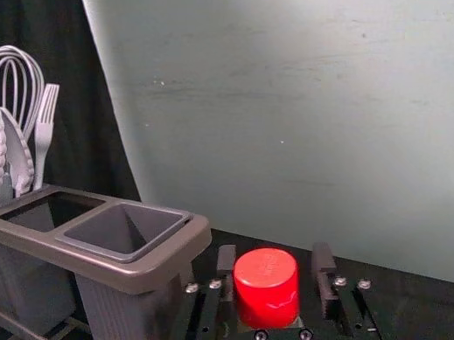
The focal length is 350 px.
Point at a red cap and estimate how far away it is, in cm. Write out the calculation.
Pixel: (265, 272)
Edge pixels: (236, 290), (297, 286)
Apparent size = sqrt((297 - 236)**2 + (290 - 286)**2) = 61 px
Actual size ~ 2.5 cm
Distance = focal length * actual size / apparent size = 350 * 2.5 / 61 = 14.3 cm
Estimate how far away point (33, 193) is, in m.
0.268
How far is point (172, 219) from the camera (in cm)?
21.1
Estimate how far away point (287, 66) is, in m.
0.698
